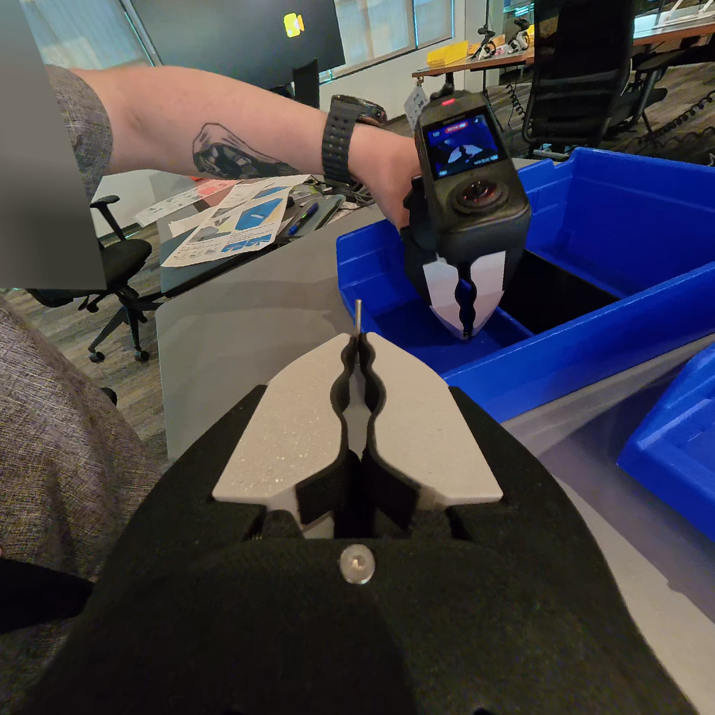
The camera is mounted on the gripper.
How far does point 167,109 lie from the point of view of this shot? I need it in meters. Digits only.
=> 0.258
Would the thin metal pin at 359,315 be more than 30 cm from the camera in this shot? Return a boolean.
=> False
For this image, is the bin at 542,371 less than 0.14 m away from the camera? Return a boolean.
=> False
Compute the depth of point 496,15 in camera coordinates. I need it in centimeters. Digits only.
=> 442.1
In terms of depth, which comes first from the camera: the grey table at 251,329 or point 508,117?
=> grey table at 251,329
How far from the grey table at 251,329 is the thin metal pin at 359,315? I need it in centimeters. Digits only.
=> 31.1
